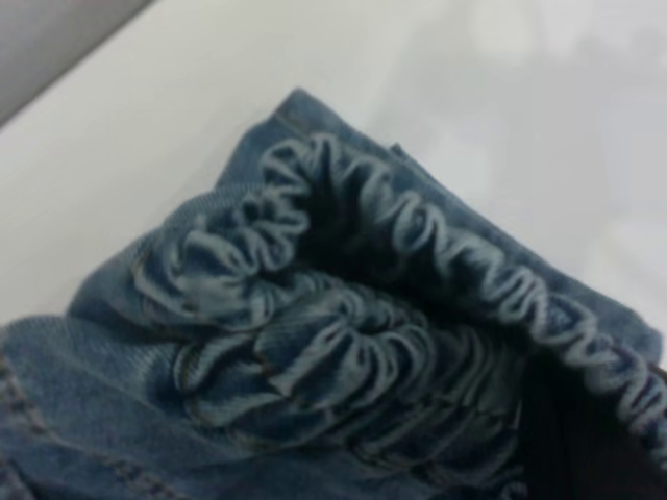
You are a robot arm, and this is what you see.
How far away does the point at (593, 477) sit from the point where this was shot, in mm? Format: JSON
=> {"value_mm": 86}
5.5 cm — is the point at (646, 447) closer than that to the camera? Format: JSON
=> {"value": false}
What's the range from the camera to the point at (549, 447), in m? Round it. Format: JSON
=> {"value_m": 0.10}
